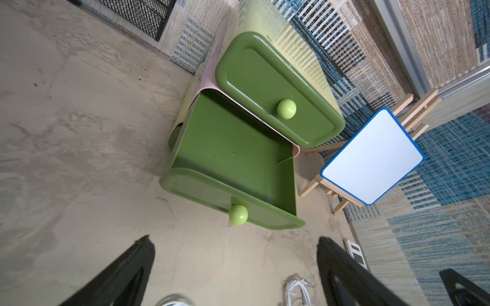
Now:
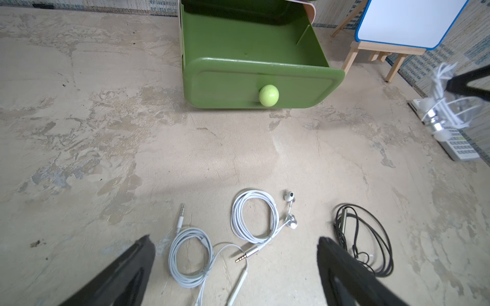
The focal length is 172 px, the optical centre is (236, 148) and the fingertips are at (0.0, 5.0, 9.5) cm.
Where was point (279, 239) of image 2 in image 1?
out of view
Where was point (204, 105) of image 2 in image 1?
[175, 191]
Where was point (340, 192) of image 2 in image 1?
out of view
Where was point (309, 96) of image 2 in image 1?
[272, 224]
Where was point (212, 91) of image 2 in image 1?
[188, 189]
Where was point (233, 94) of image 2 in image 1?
[206, 197]
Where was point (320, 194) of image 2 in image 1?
out of view
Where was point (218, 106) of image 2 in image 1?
[188, 195]
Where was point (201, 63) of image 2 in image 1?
[188, 171]
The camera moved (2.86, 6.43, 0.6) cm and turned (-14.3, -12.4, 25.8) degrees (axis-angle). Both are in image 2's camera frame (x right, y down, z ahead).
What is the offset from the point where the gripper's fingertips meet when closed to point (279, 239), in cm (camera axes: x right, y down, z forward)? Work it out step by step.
Same point in image 1: out of view, so can't triangulate
Estimated depth ~ 22.6 cm
Right of the camera ~ 5.6 cm
Down from the camera ~ 11.2 cm
From the fingertips = (right, down, depth) - fingertips = (5.6, 11.2, 22.6) - (0.0, 5.0, 9.5) = (5.6, 6.2, 13.1) cm
Is that point where the fingertips would close? no
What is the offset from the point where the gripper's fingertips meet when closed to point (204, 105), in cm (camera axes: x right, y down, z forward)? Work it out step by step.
Same point in image 1: (175, 191)
Lens distortion: small, but non-square pixels can throw off triangulation
Estimated depth ~ 21.3 cm
Right of the camera ~ -4.0 cm
Down from the camera ~ -5.0 cm
From the fingertips = (right, down, depth) - fingertips = (-4.0, -5.0, 21.3) - (0.0, 5.0, 9.5) = (-4.0, -10.0, 11.8) cm
Is that point where the fingertips would close? no
